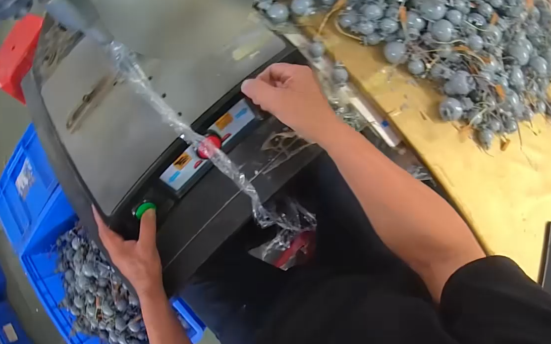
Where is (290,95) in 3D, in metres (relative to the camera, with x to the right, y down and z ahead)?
(0.016, -0.097, 0.378)

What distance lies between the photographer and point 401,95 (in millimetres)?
426

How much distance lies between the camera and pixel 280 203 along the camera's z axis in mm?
967

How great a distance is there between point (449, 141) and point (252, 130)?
30.8cm

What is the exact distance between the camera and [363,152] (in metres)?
0.34

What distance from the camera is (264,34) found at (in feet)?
1.40

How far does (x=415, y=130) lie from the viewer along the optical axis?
418 mm

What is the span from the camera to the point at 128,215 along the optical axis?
0.43 meters

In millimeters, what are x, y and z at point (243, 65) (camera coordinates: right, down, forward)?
(-52, -156, 429)

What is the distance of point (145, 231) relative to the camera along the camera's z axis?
42.1cm

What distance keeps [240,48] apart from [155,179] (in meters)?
0.23

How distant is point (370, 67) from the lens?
0.45m

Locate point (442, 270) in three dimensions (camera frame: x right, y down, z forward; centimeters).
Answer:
(18.9, 11.0, 29.9)

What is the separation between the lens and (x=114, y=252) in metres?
0.42

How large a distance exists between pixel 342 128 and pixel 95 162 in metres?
0.37
